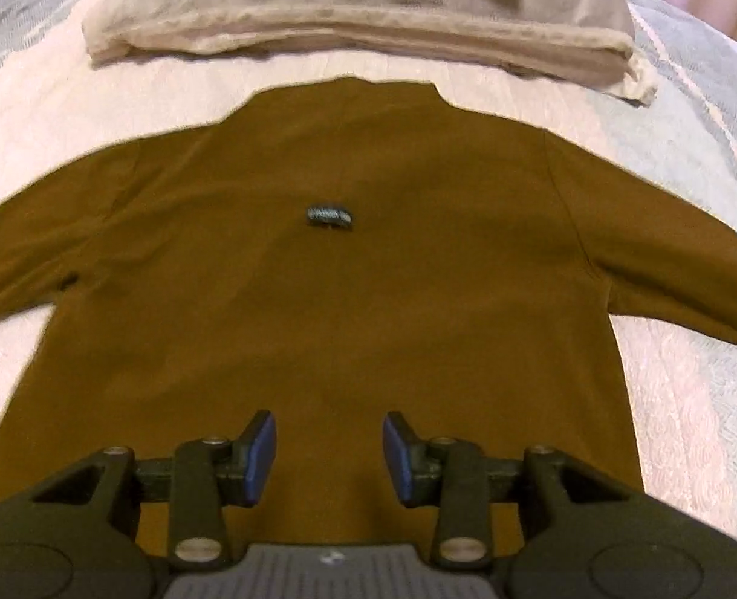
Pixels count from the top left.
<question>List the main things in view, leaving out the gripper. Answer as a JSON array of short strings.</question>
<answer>["brown long-sleeved garment", "small dark cylindrical object", "folded beige fabric item", "pale pink and grey bed covering"]</answer>
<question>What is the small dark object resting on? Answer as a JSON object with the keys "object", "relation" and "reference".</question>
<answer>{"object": "small dark object", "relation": "on", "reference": "brown garment"}</answer>
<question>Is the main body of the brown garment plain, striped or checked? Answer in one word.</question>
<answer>Plain</answer>
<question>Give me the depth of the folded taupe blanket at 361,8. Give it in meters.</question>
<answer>0.424</answer>
